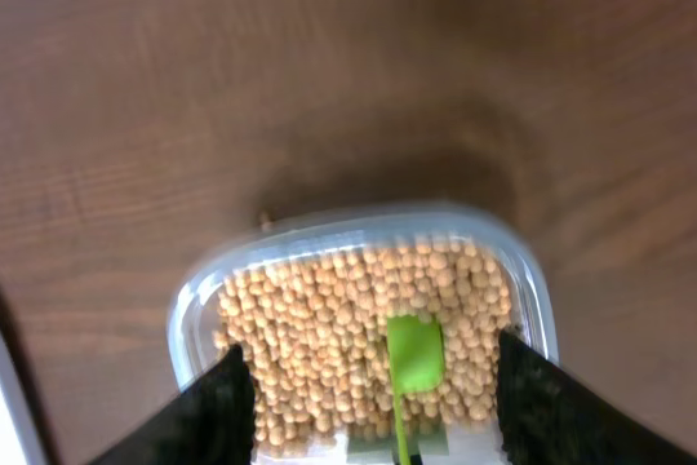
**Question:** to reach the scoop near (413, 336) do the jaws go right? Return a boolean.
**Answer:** True

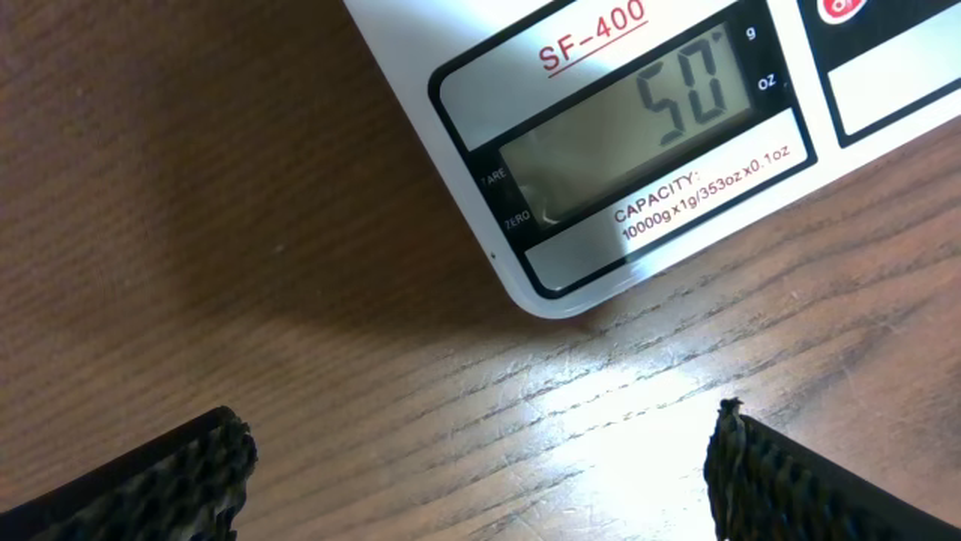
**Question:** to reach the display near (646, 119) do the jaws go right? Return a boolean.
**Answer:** True

